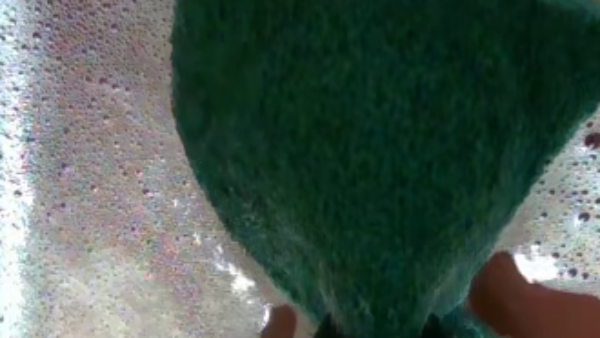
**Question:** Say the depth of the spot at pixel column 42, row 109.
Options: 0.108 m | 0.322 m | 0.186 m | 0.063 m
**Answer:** 0.108 m

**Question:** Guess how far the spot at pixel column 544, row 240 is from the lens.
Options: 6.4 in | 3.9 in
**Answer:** 3.9 in

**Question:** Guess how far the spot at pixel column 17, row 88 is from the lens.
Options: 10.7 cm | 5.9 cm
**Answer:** 10.7 cm

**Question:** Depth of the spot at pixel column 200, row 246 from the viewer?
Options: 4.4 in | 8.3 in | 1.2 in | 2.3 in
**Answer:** 4.4 in

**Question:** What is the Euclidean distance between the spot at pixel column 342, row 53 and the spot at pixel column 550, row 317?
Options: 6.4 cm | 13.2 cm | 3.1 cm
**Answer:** 6.4 cm

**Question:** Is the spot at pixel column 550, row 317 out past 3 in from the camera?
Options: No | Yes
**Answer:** Yes

